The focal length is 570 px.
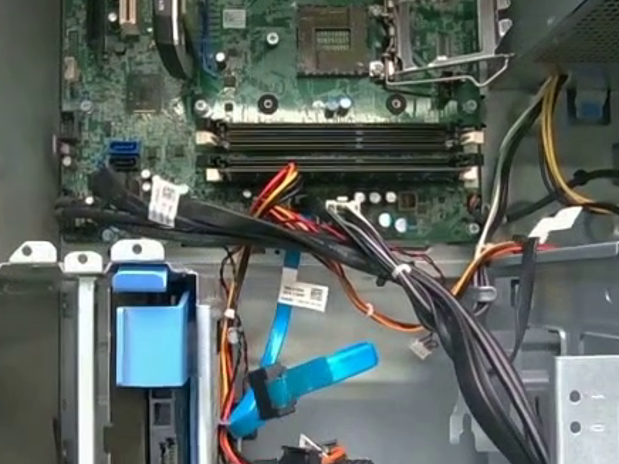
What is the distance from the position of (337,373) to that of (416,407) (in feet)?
0.460

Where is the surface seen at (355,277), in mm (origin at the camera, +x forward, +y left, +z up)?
(339, -27, -27)

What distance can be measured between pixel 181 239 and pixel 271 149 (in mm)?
87

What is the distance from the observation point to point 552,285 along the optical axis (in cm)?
25.3

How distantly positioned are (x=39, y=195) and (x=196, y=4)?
0.129 metres

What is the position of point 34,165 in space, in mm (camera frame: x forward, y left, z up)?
(279, 139, 34)

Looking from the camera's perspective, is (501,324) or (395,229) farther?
(395,229)

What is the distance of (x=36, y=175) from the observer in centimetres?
28.1

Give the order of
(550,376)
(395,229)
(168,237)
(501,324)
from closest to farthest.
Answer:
1. (550,376)
2. (168,237)
3. (501,324)
4. (395,229)

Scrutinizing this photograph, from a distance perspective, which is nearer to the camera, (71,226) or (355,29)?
(71,226)

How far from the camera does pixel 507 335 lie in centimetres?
28.6

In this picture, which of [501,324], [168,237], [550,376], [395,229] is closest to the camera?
[550,376]

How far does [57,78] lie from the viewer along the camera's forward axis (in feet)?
1.057

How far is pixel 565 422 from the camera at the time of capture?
18.3 centimetres

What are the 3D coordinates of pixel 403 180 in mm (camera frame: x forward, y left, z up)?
(332, -54, 29)

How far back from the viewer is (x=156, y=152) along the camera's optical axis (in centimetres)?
32.4

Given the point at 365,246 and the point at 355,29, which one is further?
the point at 355,29

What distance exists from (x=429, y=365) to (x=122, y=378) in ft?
0.706

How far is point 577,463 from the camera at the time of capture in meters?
0.182

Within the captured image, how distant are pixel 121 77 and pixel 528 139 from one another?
24.4cm

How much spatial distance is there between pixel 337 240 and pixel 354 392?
0.113m

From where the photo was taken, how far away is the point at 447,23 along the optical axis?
344 millimetres

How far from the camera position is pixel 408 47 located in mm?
334
